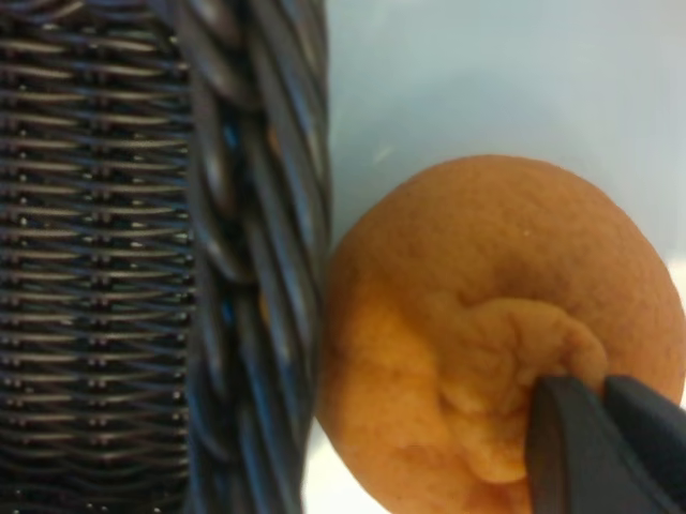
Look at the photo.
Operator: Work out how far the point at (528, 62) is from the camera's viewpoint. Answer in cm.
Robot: Around 13.7cm.
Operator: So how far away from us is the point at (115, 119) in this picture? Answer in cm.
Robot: Around 15.0cm.
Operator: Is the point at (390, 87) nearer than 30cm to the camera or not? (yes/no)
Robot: Yes.
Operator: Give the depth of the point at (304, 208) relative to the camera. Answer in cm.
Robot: Around 6.6cm.
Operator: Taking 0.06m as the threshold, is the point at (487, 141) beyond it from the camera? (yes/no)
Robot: Yes.
